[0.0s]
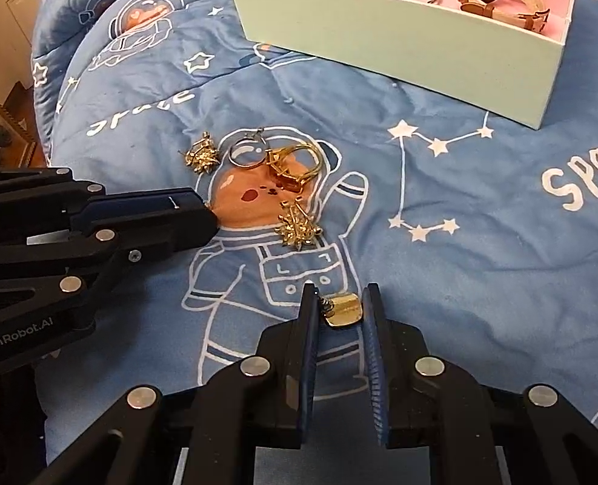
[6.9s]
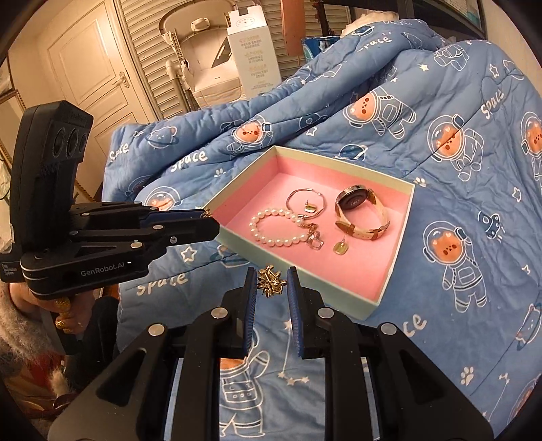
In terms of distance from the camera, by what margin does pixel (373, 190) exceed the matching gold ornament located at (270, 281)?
About 109 mm further away.
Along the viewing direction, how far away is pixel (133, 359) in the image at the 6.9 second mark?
I'd estimate 49 mm.
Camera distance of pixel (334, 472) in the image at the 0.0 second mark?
Estimated at 96 mm.
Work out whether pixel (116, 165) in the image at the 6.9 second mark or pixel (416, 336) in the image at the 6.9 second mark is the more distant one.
Pixel (116, 165) in the image at the 6.9 second mark is further away.
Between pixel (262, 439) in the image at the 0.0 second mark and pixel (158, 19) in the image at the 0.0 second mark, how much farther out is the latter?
Roughly 187 mm.
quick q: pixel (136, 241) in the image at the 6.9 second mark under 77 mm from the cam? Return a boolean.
false
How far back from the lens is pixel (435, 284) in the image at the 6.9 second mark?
155 mm.
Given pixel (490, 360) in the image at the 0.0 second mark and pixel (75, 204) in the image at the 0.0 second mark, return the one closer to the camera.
Pixel (490, 360) in the image at the 0.0 second mark is closest.
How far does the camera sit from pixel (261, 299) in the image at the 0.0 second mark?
That's 130 mm.
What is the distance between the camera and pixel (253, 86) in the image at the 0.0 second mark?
Roughly 198 mm from the viewpoint.
